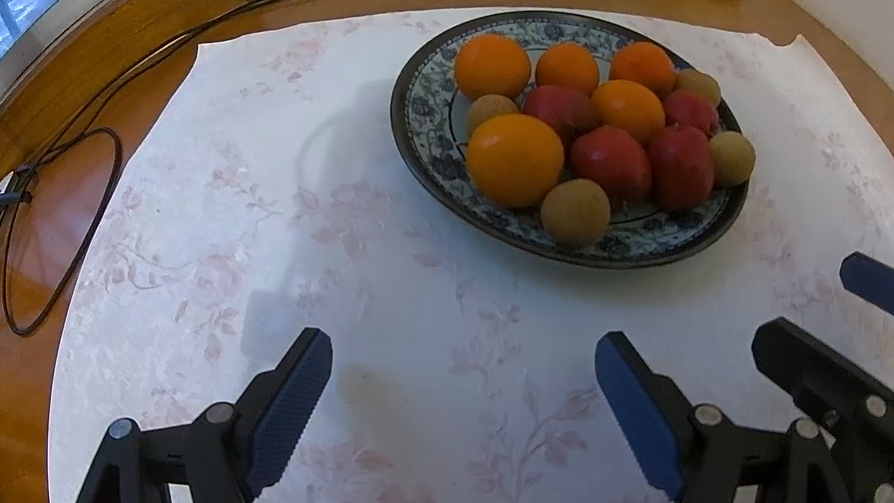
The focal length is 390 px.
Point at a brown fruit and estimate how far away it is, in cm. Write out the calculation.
Pixel: (577, 207)
Endpoints: (544, 229), (607, 197)
Apparent size = sqrt((607 - 544)^2 + (229 - 197)^2) = 71 px
Real size ≈ 2.4 cm
Distance from the camera = focal length * real size / apparent size = 390 * 2.4 / 71 = 13.2 cm
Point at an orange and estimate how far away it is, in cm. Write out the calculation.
Pixel: (514, 153)
Endpoints: (466, 160), (563, 160)
Apparent size = 563 - 466 = 97 px
Real size ≈ 3.5 cm
Distance from the camera = focal length * real size / apparent size = 390 * 3.5 / 97 = 14.1 cm
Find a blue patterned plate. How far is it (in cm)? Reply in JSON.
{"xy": [426, 102], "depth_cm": 17.9}
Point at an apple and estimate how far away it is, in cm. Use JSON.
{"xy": [681, 159], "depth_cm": 12.8}
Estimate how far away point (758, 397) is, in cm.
10.7
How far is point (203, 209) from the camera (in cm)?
16.4
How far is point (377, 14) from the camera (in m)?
0.269
